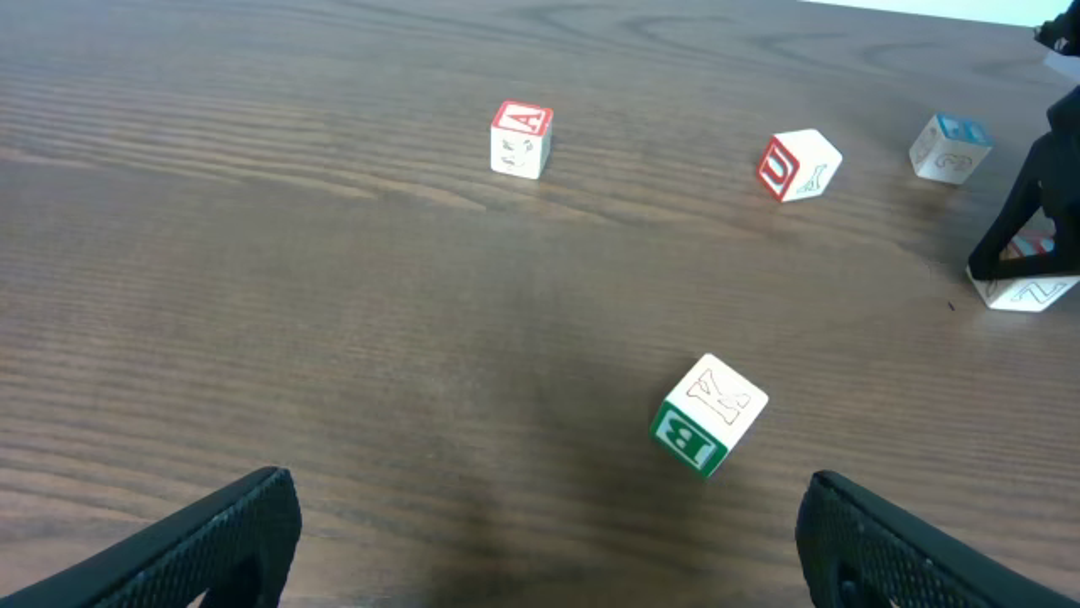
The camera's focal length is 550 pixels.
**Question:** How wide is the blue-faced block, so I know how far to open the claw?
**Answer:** 41 mm

